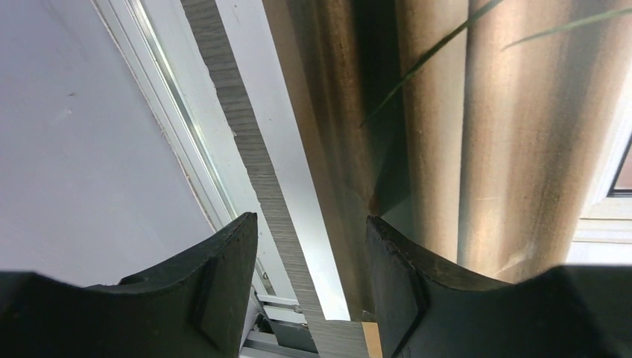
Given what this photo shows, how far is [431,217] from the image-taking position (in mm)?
145

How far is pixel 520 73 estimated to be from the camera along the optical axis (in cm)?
9.9

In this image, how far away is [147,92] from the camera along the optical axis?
210mm

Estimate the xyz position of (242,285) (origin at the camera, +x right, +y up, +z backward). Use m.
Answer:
(-0.027, -0.039, -0.120)

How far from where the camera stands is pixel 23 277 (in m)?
0.035

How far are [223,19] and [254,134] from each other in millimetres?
49

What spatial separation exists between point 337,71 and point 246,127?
0.053 m

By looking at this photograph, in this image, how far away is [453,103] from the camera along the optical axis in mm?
111

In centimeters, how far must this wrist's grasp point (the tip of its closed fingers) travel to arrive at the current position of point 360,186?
2.8

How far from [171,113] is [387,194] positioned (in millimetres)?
125

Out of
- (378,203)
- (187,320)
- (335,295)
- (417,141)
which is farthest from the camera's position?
(335,295)

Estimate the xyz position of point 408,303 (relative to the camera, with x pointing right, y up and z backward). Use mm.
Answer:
(24, -31, -82)

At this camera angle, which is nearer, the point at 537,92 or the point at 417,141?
the point at 537,92

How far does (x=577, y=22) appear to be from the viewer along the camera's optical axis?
0.089 m

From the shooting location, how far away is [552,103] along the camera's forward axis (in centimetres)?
10.2

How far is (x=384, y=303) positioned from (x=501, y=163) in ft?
0.223

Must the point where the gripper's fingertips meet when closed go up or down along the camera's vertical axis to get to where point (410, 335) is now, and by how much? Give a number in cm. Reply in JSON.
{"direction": "down", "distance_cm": 2.1}

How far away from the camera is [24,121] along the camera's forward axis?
0.153 meters

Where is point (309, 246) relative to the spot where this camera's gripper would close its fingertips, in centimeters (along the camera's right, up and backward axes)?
(-0.1, -2.0, -3.6)

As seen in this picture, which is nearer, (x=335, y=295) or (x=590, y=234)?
(x=590, y=234)

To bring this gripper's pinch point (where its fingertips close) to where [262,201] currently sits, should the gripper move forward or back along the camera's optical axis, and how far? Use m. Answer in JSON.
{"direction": "forward", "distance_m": 0.027}

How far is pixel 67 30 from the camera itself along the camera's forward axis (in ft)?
0.550

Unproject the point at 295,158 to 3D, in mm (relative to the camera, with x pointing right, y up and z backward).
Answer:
(-9, 10, -148)

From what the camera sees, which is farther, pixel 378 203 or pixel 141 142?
pixel 141 142

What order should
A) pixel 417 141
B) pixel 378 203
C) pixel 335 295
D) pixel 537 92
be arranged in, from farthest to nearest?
pixel 335 295 → pixel 378 203 → pixel 417 141 → pixel 537 92

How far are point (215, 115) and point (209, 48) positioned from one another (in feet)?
0.147
